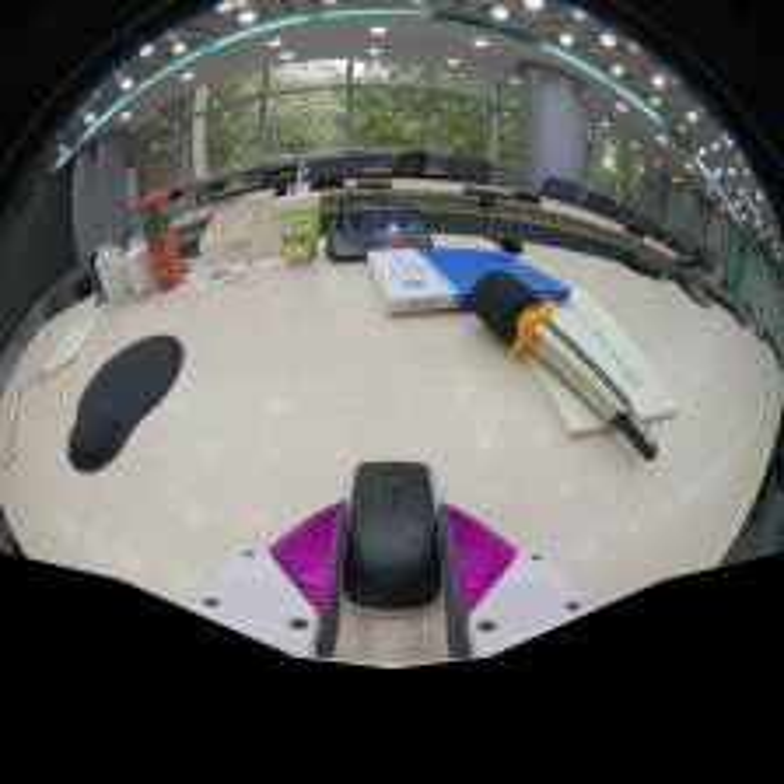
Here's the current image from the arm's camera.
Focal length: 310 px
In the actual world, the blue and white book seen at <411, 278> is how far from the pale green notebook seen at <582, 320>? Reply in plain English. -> Approximately 10.3 inches.
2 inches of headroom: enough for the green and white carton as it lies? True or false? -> False.
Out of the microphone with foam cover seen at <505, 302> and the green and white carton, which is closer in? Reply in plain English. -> That would be the microphone with foam cover.
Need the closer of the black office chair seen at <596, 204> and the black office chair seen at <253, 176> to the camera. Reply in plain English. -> Going with the black office chair seen at <596, 204>.
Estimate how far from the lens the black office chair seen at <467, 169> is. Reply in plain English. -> 94.5 inches or so.
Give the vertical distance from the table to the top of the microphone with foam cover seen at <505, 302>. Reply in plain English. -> It reaches 2.9 inches.
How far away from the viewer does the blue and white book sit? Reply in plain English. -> About 16.1 inches from the camera.
